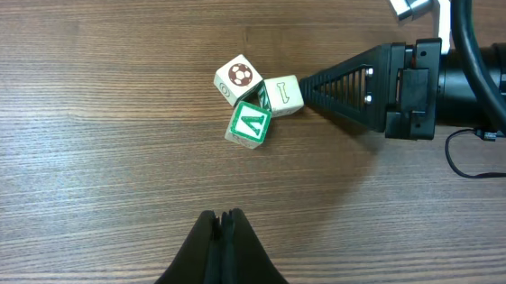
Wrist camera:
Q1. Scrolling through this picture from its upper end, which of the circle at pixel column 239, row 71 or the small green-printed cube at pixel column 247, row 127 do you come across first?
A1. the circle

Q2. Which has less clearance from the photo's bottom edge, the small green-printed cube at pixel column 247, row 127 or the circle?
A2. the small green-printed cube

